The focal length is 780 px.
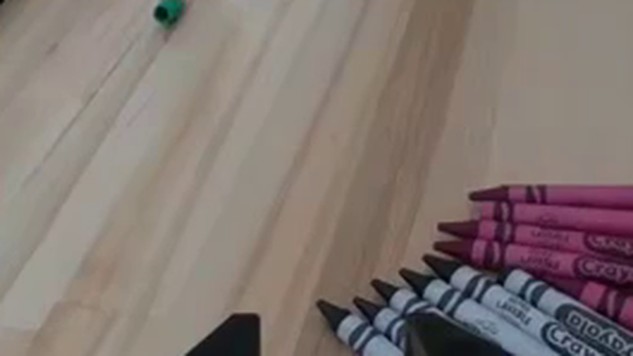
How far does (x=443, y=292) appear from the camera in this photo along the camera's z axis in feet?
0.756

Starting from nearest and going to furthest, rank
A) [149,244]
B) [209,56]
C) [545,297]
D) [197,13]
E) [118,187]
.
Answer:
[545,297] → [149,244] → [118,187] → [209,56] → [197,13]

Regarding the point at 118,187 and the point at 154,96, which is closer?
the point at 118,187

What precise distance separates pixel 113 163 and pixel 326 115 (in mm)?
90

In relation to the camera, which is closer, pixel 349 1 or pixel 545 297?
pixel 545 297

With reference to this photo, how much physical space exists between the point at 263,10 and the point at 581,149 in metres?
0.177

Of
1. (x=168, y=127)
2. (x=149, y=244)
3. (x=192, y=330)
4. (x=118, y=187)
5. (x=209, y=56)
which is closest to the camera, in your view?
(x=192, y=330)

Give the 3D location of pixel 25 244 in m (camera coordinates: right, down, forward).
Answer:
(-0.112, 0.026, 0.291)

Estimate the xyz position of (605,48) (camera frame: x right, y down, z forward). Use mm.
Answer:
(112, -50, 310)

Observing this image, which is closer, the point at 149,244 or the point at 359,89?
the point at 149,244

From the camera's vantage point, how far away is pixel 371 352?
22.1 cm

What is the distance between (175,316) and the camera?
0.824 feet

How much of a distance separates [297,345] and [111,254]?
0.086 meters

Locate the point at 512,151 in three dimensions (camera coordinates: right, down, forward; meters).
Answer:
(0.069, -0.009, 0.278)

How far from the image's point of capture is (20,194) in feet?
1.030

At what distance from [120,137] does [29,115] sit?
58 mm

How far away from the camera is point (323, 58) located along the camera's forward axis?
1.124 ft

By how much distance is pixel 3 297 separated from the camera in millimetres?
272

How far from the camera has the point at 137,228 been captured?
0.937 ft

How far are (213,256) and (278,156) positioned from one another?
5.3cm

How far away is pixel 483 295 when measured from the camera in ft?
0.744

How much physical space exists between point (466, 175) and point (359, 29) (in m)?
0.110

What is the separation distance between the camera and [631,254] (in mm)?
228
